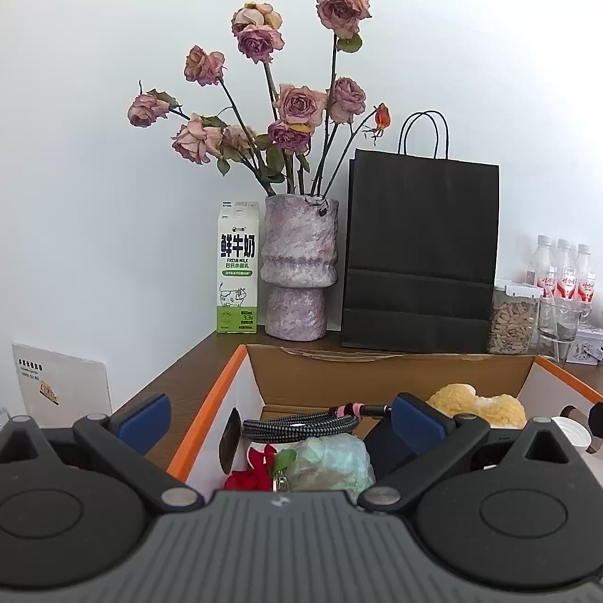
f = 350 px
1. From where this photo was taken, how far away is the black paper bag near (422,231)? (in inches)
Estimated at 20.2 inches.
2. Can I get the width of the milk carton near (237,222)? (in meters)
Looks like 0.069 meters.
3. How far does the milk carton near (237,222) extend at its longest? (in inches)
Estimated 9.1 inches.
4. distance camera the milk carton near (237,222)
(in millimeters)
Its depth is about 576 millimeters.
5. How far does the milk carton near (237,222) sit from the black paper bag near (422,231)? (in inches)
Around 12.2 inches.
